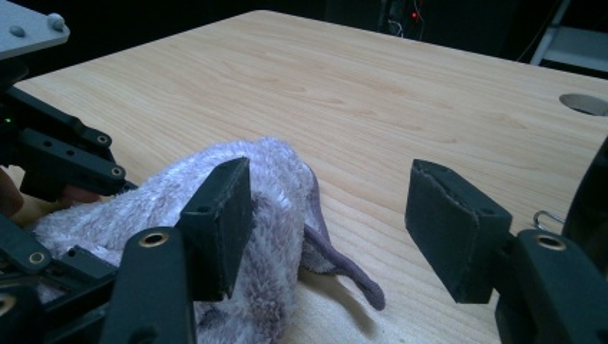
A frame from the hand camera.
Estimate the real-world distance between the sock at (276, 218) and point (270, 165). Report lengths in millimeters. Approx. 41 mm
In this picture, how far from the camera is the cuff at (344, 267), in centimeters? Approx. 16.5 cm
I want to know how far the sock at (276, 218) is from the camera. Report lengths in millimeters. Approx. 120 mm
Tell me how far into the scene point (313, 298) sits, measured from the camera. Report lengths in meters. Approx. 0.166 m
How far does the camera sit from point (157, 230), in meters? Approx. 0.068 m
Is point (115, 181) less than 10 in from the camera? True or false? True
